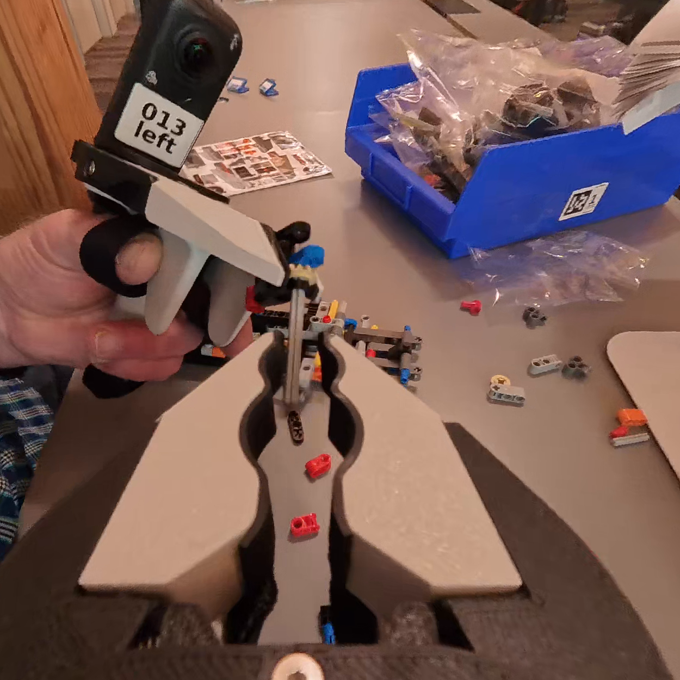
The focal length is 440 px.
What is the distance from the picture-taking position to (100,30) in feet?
13.73

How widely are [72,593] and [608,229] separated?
52.5 centimetres

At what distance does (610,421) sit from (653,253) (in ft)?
0.73

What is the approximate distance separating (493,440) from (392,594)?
0.761 ft

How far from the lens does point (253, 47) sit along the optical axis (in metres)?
0.97

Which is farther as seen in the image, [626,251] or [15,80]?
[15,80]

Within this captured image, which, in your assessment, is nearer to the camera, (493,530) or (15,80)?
(493,530)

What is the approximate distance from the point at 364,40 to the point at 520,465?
3.372 feet

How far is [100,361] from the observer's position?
0.681ft

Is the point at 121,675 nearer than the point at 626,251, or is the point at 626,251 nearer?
the point at 121,675

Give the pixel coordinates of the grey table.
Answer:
(431, 22)

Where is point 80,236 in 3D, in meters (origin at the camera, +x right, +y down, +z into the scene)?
(-0.119, -0.045, 0.195)

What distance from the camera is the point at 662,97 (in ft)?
1.18

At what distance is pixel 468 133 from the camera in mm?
425

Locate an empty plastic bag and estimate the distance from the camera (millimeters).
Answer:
[561, 264], 398 millimeters

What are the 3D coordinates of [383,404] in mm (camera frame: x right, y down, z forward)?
(9, 16, 100)

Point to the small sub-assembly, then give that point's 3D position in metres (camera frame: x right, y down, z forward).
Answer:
(303, 273), at (-0.013, -0.021, 0.152)

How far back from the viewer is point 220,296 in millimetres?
207

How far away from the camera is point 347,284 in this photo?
39.2 cm

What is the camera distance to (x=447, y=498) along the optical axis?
0.252 ft
